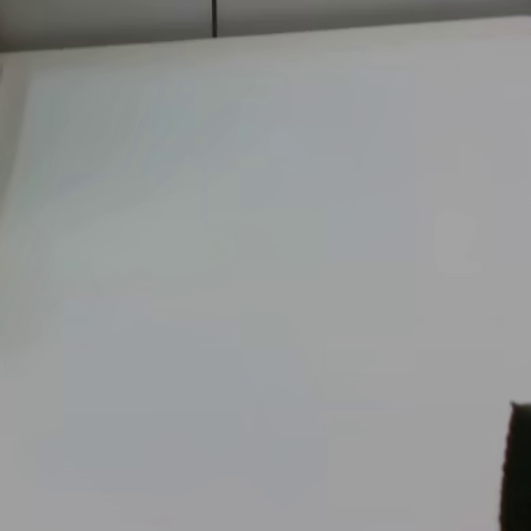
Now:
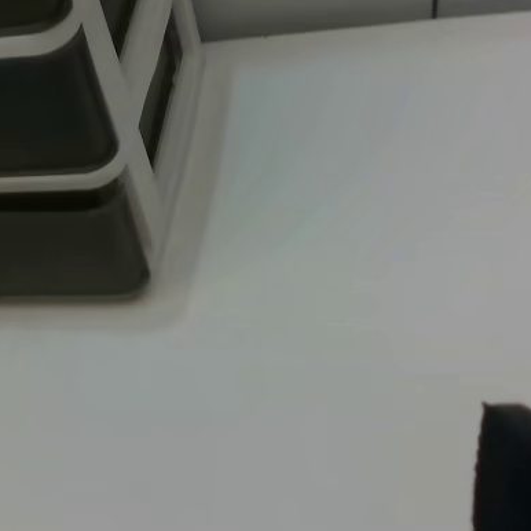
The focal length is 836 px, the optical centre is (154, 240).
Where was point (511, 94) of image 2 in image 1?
[279, 98]
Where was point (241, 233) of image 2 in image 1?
[35, 218]
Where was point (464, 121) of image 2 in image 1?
[239, 121]
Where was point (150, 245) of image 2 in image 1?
out of view
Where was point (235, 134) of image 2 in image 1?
[31, 132]
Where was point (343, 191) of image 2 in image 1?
[132, 180]
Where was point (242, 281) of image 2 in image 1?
[35, 261]
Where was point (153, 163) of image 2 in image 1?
out of view
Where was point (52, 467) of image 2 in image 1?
out of view
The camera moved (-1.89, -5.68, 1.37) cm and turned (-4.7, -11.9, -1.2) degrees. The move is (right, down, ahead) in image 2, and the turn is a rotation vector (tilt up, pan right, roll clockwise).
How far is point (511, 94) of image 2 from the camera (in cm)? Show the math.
In image 1: (279, 98)
Lens distortion: small
Corrected for the turn = (279, 98) rotated by (4.7, 11.9, 1.2) degrees = (473, 21)
Parallax in y = 21 - 94 = -73 px
Pixels from centre = 21 - 240 = -219 px
Depth = (focal length · move down - pixels from centre · move ahead) / parallax = (836 · (-5.68) - (-219) · 1.37) / (-73) = (-4748.48 - (-300.03)) / (-73) = -4448.45 / (-73) = 60.9 cm
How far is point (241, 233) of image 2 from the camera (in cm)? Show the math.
In image 1: (35, 218)
Lens distortion: small
Corrected for the turn = (35, 218) rotated by (4.7, 11.9, 1.2) degrees = (211, 149)
Parallax in y = 149 - 233 = -84 px
Pixels from centre = 149 - 240 = -91 px
Depth = (focal length · move down - pixels from centre · move ahead) / parallax = (836 · (-5.68) - (-91) · 1.37) / (-84) = (-4748.48 - (-124.67)) / (-84) = -4623.81 / (-84) = 55.0 cm
